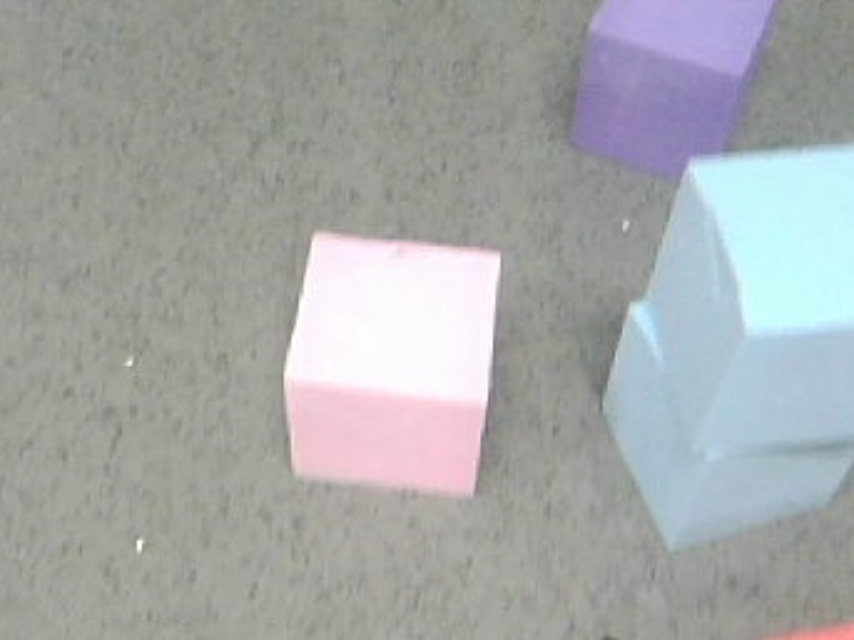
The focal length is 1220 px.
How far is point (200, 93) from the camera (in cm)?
51.2
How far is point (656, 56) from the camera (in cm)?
44.9
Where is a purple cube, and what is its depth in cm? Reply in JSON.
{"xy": [680, 23], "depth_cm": 45.6}
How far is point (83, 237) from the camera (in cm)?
46.9
